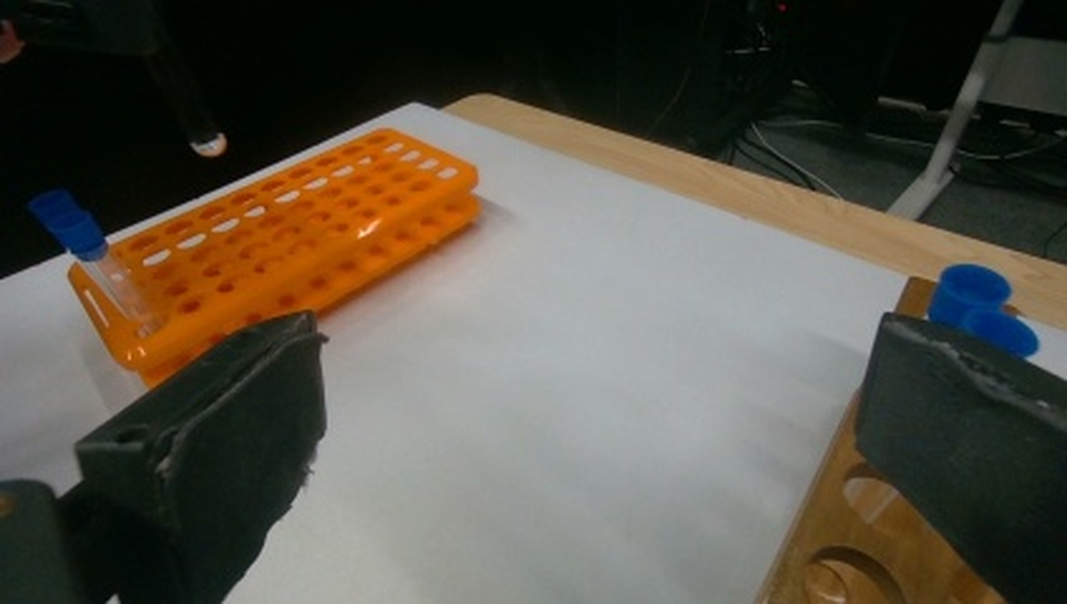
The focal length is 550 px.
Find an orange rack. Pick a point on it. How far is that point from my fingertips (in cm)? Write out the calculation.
Where the fingertips would meet: pixel (575, 333), depth ≈ 11.2 cm
Orange rack: pixel (288, 240), depth ≈ 34.0 cm
Ahead = object depth − fingertip depth = 34.0 − 11.2 = 22.8 cm
Right of the fingertips ≈ -16.1 cm
Down from the fingertips ≈ -4.4 cm
Straight-line distance = √(ahead² + right² + down²) = √(22.8² + (-16.1)² + (-4.4)²) = 28.3 cm
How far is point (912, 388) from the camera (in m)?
0.075
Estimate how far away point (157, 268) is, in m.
0.329
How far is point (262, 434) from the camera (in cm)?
7.0
